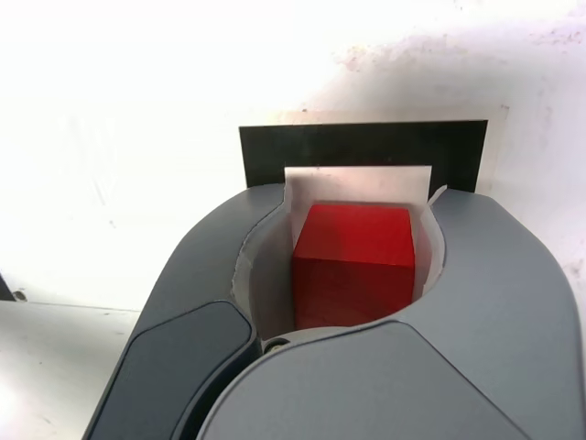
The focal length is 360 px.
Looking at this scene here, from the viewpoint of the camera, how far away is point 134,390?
63 millimetres

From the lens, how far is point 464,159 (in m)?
0.142

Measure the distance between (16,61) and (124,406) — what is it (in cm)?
16.3

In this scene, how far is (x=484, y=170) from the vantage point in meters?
0.143

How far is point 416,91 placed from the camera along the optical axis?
133 millimetres

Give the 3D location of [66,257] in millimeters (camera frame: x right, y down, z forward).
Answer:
(-130, 21, 205)

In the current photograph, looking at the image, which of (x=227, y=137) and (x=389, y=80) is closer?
(x=389, y=80)

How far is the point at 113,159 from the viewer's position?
16.9 cm

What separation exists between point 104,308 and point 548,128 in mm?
247

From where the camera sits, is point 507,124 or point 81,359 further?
point 81,359

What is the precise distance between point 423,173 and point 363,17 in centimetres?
6.4

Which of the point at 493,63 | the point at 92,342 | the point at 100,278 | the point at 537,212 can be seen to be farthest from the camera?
the point at 92,342

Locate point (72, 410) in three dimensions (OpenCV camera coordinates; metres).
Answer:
(-0.177, 0.155, 0.289)

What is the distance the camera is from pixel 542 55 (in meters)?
0.121

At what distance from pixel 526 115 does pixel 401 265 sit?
0.245 feet

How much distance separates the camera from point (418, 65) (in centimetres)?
12.9

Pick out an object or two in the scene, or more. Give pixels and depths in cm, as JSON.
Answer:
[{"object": "red cube", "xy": [352, 266], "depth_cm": 12.2}]

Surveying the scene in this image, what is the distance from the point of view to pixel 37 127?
167 mm
